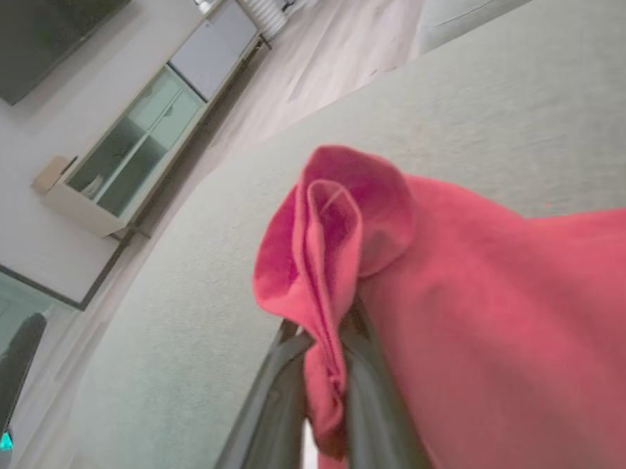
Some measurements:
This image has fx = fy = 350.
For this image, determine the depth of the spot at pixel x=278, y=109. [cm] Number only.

189.7

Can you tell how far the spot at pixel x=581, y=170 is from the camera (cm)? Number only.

16.4

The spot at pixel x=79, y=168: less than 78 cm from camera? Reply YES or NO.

NO.

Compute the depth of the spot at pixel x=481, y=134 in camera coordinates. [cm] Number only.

22.1

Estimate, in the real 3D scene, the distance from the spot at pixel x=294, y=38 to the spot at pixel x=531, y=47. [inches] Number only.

110.1

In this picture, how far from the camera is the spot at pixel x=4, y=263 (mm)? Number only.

1736

